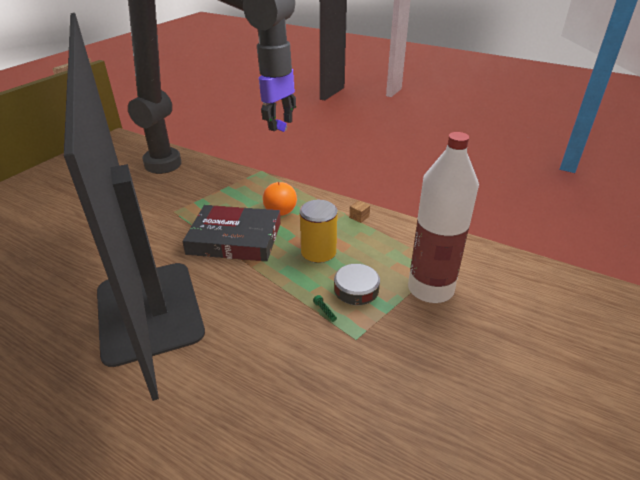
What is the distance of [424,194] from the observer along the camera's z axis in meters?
0.781

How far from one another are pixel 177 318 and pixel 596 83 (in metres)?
2.713

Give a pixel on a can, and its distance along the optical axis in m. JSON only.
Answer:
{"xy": [318, 231], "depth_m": 0.924}

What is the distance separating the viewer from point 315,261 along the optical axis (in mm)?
970

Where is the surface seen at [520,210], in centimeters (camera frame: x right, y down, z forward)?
(109.9, -16.2, 263.4)

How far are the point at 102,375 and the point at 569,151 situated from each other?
2.927 meters

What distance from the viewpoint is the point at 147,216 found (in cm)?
111.4

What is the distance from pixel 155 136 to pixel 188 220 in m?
0.281

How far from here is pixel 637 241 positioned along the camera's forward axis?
2.409 metres

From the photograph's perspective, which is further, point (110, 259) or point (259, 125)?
point (259, 125)

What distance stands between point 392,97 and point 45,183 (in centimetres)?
320.0

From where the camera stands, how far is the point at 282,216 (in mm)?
1110

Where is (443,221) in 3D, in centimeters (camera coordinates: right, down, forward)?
(20.0, -3.0, 77.7)

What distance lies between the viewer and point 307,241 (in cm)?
94.8

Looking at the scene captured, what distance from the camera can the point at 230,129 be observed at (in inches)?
137.11

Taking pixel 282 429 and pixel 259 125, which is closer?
pixel 282 429

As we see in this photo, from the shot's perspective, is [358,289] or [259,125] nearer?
[358,289]

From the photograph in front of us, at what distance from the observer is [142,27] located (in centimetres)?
105.6
